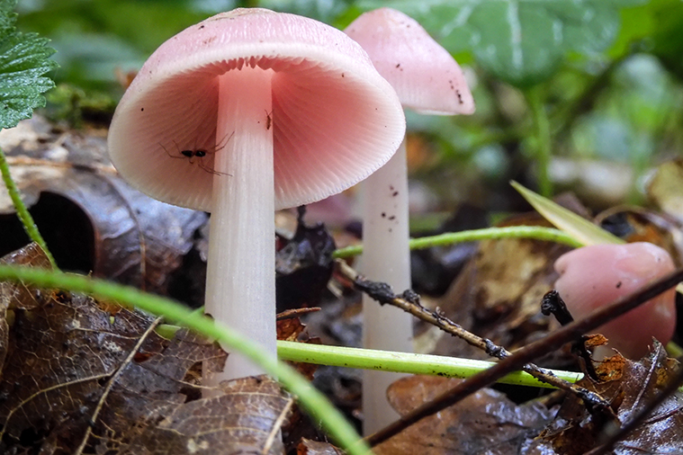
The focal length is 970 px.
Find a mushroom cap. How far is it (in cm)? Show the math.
Position in the image: (302, 114)
Edge pixels: (113, 120), (397, 98)
Apparent size = sqrt((397 - 113)^2 + (120 - 98)^2) = 285 px
True size ≈ 4.4 cm
Distance from the camera = focal length * true size / apparent size = 970 * 4.4 / 285 = 15.0 cm
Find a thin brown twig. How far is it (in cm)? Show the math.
Position in the image: (456, 329)
Edge pixels: (337, 267), (602, 405)
Apparent size = sqrt((602 - 337)^2 + (405 - 267)^2) = 299 px
True size ≈ 4.7 cm
Distance from the camera = focal length * true size / apparent size = 970 * 4.7 / 299 = 15.2 cm
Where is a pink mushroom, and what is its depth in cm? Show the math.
Position in the image: (389, 184)
Edge pixels: (374, 429), (410, 19)
Apparent size = sqrt((410 - 374)^2 + (429 - 19)^2) = 412 px
True size ≈ 7.2 cm
Distance from the camera = focal length * true size / apparent size = 970 * 7.2 / 412 = 17.0 cm
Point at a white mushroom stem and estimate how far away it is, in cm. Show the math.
Position in the image: (242, 218)
Edge pixels: (239, 377), (245, 66)
Apparent size = sqrt((245 - 239)^2 + (377 - 66)^2) = 311 px
True size ≈ 4.5 cm
Distance from the camera = focal length * true size / apparent size = 970 * 4.5 / 311 = 14.0 cm
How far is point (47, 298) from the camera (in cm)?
13.8
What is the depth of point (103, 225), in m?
0.175
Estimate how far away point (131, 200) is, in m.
0.183
